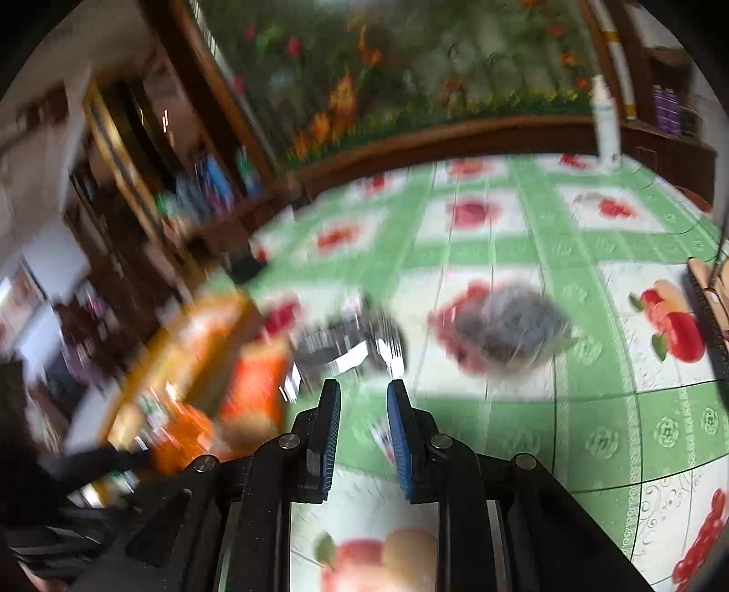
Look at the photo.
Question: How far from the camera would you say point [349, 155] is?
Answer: 45.2 inches from the camera.

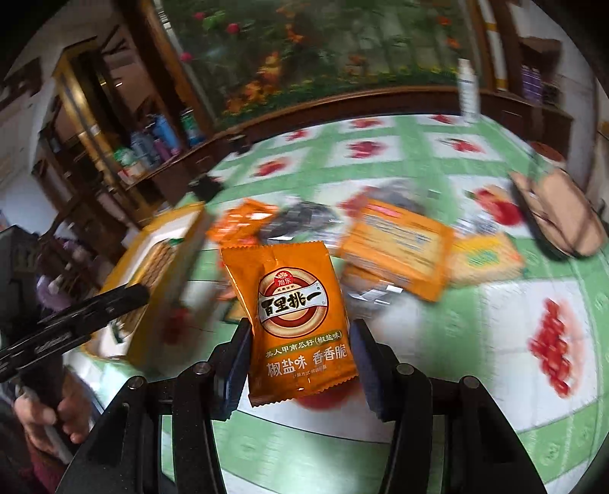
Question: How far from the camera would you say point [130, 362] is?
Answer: 7.6 inches from the camera.

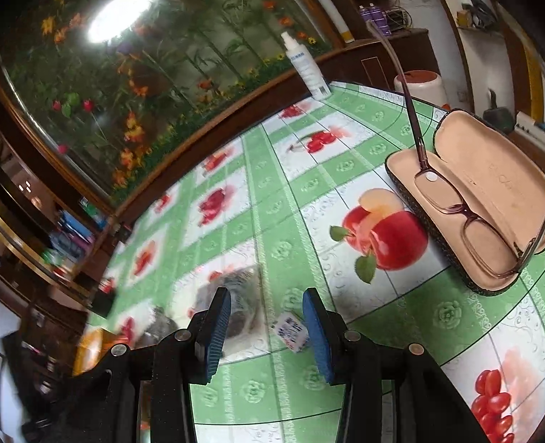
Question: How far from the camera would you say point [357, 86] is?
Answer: 13.3 inches from the camera.

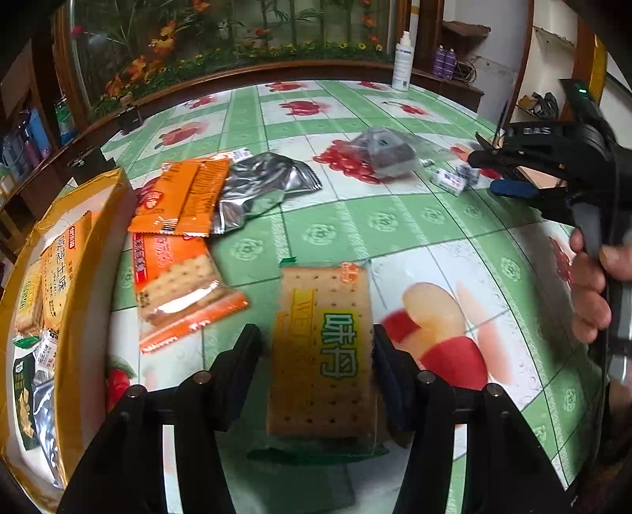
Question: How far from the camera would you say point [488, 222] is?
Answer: 7.2 inches from the camera.

